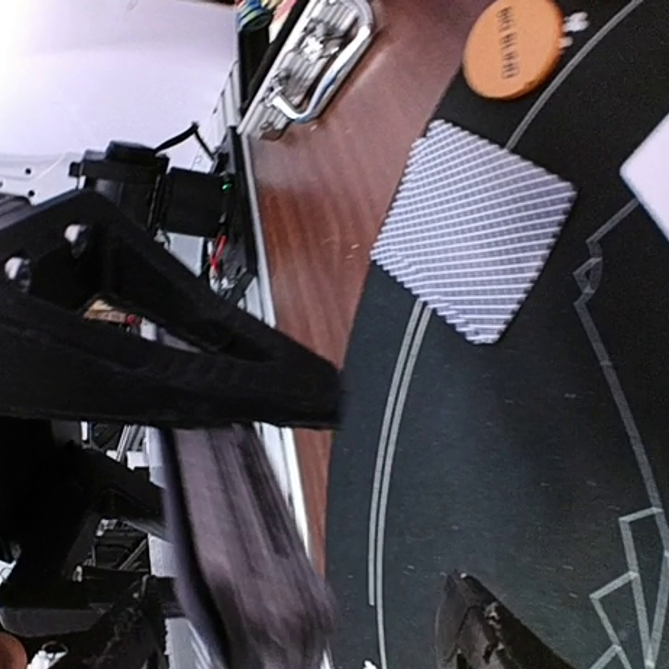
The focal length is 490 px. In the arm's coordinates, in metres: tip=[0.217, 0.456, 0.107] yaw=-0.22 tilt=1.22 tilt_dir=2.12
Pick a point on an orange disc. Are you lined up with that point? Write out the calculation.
Orange disc: pixel (513, 51)
Where the gripper would land if lowered straight down: (553, 555)
Gap right in the picture ≈ 0.035 m, ignoring height (the point only appears left of the landing spot because of the viewpoint)
Gap up in the picture ≈ 0.174 m
Picture right, in the arm's axes = (cos(yaw), sin(yaw)) = (cos(-0.22), sin(-0.22)) = (0.976, -0.218)
Picture up, in the arm's axes = (-sin(yaw), cos(yaw)) = (0.218, 0.976)
Move = gap right * picture right + gap up * picture up = 0.035 * (0.976, -0.218) + 0.174 * (0.218, 0.976) = (0.072, 0.162) m
New position = tip + move = (0.217, 0.456) + (0.072, 0.162) = (0.289, 0.618) m
Distance to move = sqrt(0.072^2 + 0.162^2) = 0.177 m
Lined up (within 0.02 m)? 0.177 >= 0.02, so no
